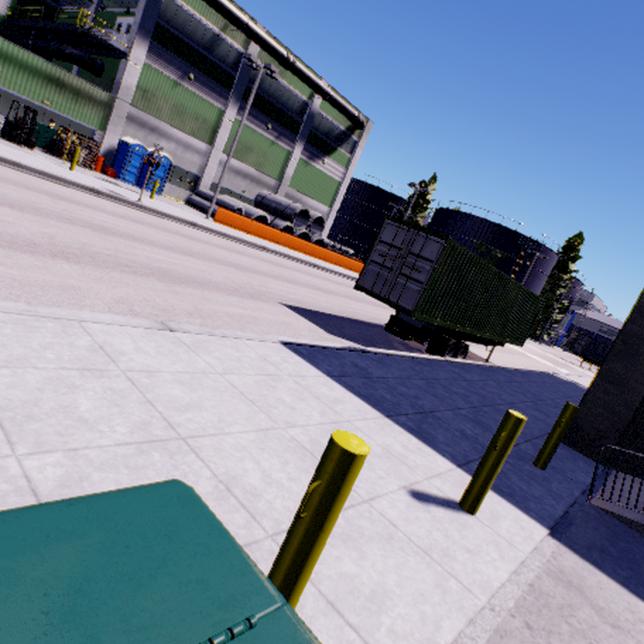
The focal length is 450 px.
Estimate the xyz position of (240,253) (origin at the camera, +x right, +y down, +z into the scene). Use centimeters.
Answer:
(-380, -324, 2148)

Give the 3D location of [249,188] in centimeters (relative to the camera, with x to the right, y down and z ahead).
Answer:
(-657, -1217, 4147)

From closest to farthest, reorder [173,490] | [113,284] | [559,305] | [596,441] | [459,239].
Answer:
[173,490] < [113,284] < [596,441] < [459,239] < [559,305]

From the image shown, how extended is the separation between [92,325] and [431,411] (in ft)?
18.1

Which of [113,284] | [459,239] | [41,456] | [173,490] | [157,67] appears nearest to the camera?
[173,490]

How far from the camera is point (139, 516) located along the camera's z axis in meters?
1.44

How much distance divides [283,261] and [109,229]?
1316 cm

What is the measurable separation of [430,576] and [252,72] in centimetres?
4097

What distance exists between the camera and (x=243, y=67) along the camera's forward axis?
3618 centimetres

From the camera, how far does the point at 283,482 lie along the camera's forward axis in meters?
3.95

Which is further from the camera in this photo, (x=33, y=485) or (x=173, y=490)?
(x=33, y=485)

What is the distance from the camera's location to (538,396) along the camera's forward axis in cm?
1505

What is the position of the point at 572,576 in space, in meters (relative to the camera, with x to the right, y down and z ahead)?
(2.53, 2.57, 4.45)

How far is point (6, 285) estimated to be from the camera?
20.9 ft

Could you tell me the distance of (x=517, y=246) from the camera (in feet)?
189

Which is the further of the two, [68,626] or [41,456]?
[41,456]

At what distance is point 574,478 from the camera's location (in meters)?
7.61

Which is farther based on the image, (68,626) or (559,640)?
(559,640)

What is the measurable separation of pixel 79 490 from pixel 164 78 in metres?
36.4

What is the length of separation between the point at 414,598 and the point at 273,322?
8.00 m

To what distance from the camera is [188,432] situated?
4.11 metres

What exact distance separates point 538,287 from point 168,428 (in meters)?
65.5

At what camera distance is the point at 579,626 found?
12.2ft
